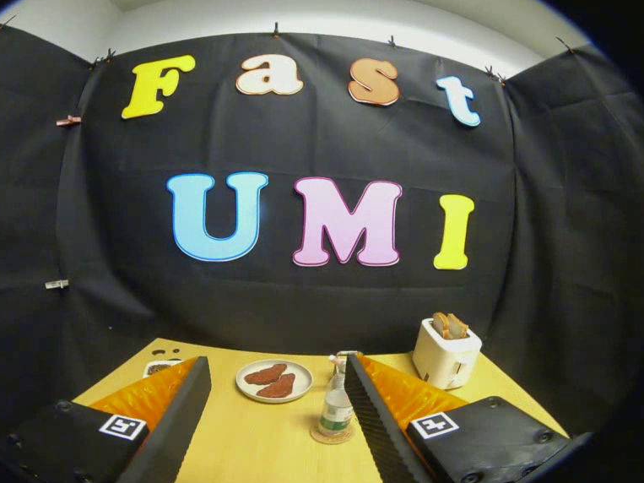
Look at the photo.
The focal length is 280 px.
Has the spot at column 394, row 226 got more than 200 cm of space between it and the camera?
no
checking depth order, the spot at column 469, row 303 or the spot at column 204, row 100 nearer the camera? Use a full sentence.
Of the spot at column 469, row 303 and the spot at column 204, row 100, the camera is closer to the spot at column 204, row 100.
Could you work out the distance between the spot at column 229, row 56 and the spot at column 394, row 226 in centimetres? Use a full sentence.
Going straight from the spot at column 229, row 56 to the spot at column 394, row 226 covers 96.1 cm.
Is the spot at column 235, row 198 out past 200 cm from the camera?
no
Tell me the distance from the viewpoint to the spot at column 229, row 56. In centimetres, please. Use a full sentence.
The range from the camera to the spot at column 229, row 56 is 79.1 cm.
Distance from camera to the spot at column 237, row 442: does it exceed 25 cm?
yes
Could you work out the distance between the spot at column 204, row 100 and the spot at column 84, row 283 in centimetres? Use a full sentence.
A straight line from the spot at column 204, row 100 to the spot at column 84, row 283 would be 88.3 cm long.
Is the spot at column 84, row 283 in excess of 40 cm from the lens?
yes
